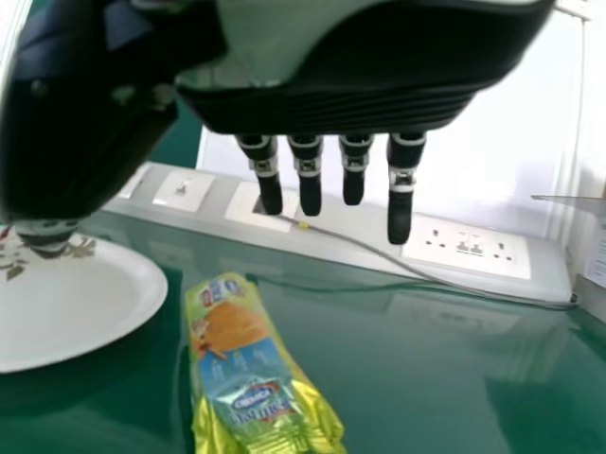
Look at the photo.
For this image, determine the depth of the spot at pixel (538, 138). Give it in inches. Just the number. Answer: 22.3
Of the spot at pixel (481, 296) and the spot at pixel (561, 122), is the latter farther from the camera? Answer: yes
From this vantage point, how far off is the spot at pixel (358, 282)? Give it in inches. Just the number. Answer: 18.0
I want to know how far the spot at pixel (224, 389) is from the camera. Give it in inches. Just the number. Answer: 4.7
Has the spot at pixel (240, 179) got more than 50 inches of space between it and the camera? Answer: no
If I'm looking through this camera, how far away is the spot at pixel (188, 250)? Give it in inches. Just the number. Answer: 18.0
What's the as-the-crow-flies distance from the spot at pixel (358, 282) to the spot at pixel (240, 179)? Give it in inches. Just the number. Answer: 11.5
